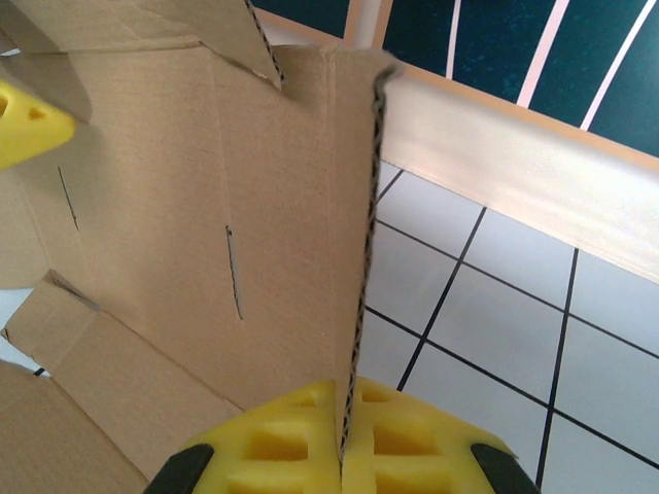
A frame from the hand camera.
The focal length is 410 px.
depth reading for the paper box @ (154, 206) = 158 millimetres
excess range of the surface at (479, 56) relative to the surface at (184, 359) = 157 millimetres
farther object (the surface at (15, 159) | the surface at (382, 431)) = the surface at (15, 159)
depth at the surface at (46, 258) = 267 millimetres
